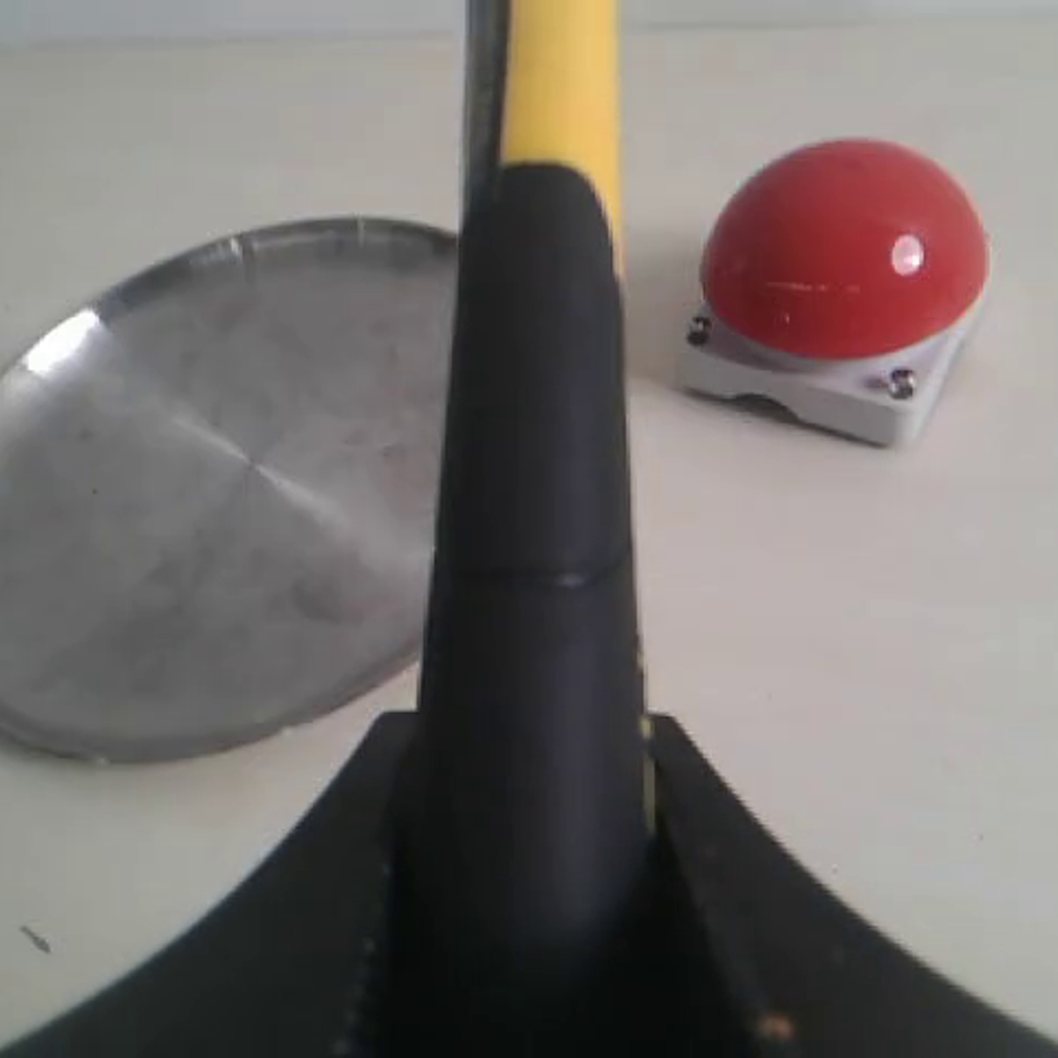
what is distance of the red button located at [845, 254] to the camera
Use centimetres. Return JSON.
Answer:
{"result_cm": 33.3}
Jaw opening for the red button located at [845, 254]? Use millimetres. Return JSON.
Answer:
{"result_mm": 87}
